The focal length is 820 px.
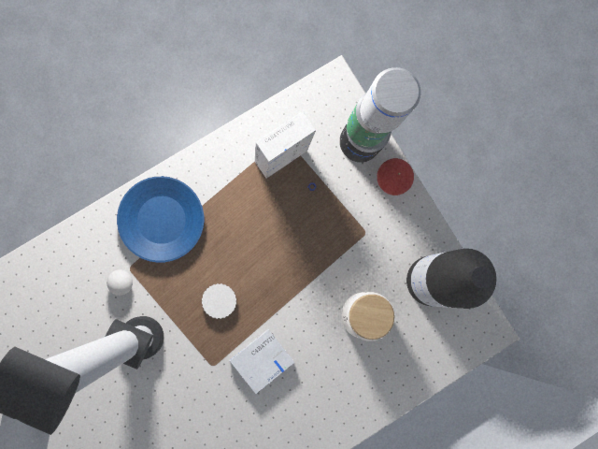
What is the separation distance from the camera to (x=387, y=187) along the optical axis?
1.387 meters

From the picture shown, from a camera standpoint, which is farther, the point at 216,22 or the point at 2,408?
the point at 216,22

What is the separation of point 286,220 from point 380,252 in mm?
174

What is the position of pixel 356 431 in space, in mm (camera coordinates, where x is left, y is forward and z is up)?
(-98, 1394, -354)

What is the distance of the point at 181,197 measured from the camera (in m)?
1.399

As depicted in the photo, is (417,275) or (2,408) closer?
(2,408)

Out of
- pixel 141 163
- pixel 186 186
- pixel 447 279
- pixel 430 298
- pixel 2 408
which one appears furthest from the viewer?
pixel 141 163

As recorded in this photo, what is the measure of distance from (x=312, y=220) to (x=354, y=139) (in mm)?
185

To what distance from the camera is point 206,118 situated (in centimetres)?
231.5

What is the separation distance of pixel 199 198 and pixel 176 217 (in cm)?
5.2

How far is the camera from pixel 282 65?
234.2 centimetres

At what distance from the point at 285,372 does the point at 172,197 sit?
357mm

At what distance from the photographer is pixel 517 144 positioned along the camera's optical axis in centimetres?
236.7

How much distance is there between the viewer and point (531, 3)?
2.405m

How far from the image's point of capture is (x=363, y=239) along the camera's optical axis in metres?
1.423

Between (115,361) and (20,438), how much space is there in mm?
301

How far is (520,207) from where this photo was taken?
2352 millimetres

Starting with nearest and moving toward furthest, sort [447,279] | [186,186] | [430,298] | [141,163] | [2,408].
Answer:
[2,408], [447,279], [430,298], [186,186], [141,163]

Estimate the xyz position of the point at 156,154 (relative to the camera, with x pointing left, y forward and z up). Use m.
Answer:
(0.401, 2.298, 0.196)

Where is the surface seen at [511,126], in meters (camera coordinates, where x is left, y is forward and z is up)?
(-0.617, 2.370, 0.284)

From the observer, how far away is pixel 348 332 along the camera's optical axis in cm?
139.8

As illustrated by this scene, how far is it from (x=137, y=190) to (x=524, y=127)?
1.372 meters

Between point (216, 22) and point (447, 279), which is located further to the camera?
point (216, 22)
